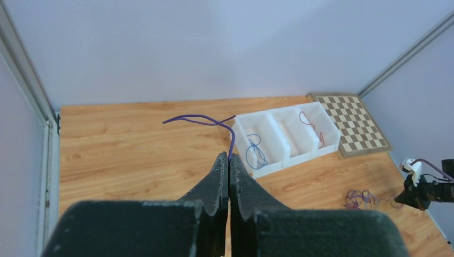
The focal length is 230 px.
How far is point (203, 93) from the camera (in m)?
0.740
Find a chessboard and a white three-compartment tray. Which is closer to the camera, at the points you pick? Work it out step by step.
Chessboard: pixel (363, 139), depth ≈ 89.5 cm
White three-compartment tray: pixel (276, 129), depth ≈ 69.3 cm
Comparison: 69.3 < 89.5
Closer to the camera: white three-compartment tray
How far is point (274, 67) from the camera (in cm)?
73.3
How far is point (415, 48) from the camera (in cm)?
87.0
